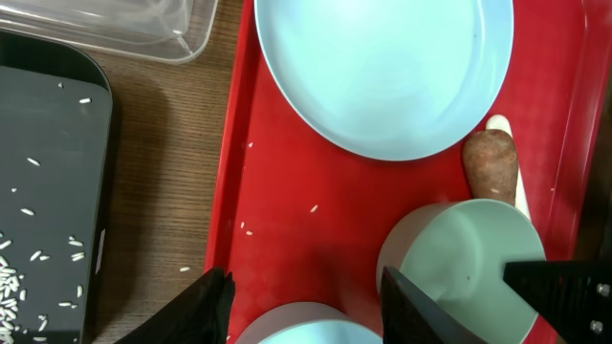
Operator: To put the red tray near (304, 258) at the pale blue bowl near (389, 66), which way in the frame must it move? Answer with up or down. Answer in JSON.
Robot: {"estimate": "up"}
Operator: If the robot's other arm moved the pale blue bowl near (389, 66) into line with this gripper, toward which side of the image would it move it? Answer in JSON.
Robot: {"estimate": "left"}
